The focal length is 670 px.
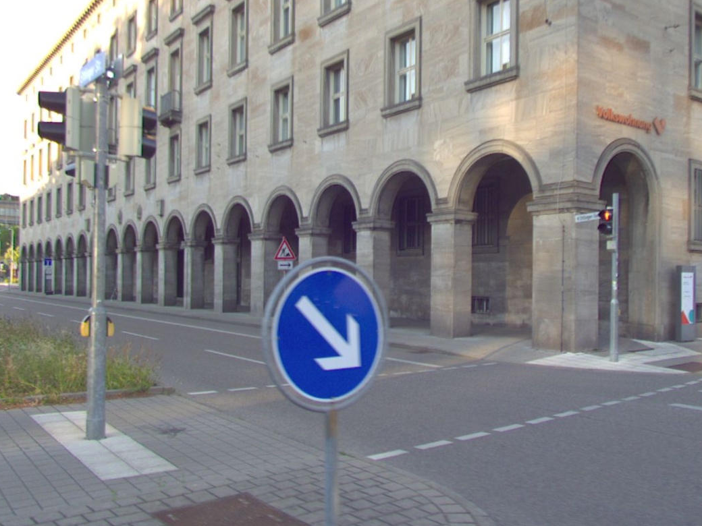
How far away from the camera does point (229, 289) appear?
99.1 ft

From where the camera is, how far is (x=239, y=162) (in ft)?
94.5

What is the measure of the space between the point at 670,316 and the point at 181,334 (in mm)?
13541

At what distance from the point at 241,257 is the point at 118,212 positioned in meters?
11.2

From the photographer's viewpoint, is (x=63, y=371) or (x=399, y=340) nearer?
(x=63, y=371)

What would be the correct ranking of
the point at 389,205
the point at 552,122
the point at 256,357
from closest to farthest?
the point at 256,357 → the point at 552,122 → the point at 389,205

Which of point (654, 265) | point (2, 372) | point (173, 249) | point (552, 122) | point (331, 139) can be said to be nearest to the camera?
point (2, 372)

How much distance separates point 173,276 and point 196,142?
7625mm

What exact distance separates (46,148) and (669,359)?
5747cm

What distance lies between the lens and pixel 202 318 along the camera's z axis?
27.5 meters

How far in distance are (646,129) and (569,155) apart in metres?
3.02

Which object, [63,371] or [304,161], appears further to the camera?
[304,161]

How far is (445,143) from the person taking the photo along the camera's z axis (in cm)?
1858

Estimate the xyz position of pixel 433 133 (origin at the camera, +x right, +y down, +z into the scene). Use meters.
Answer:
(2.32, -3.56, 19.01)

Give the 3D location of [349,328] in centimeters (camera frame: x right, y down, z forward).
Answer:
(-4, 202, 2140)

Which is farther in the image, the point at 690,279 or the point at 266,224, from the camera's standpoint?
the point at 266,224

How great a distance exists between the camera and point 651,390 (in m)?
10.4

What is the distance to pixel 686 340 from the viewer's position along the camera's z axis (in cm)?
1709

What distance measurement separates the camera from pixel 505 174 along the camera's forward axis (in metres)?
21.3

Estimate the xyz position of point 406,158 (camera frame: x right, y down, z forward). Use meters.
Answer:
(1.65, -3.00, 19.97)

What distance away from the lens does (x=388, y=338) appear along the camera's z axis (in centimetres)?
1824

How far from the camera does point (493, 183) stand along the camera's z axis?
2190 centimetres

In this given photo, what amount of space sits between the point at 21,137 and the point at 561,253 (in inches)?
2627
